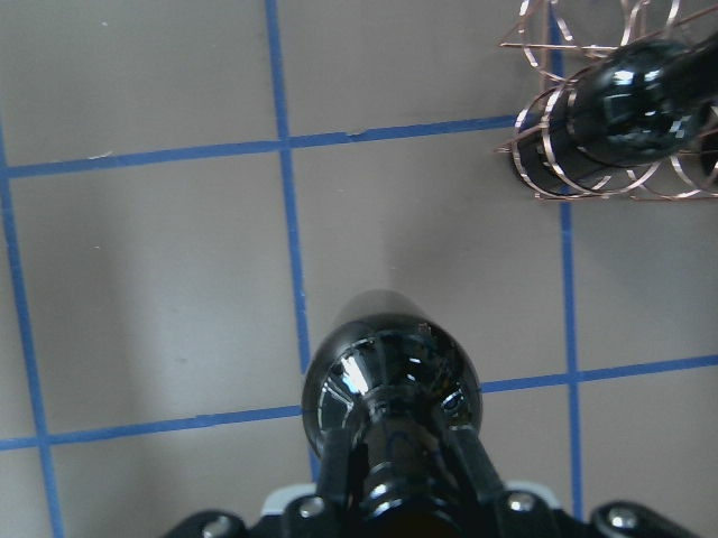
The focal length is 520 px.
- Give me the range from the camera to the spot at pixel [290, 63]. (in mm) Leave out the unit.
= 443
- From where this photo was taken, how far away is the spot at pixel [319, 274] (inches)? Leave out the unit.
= 18.2
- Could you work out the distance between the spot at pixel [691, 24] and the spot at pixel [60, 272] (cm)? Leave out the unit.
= 59.8
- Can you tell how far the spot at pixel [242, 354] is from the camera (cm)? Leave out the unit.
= 46.5
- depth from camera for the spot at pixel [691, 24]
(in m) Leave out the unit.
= 0.456
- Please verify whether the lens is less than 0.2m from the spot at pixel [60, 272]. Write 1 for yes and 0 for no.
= 0
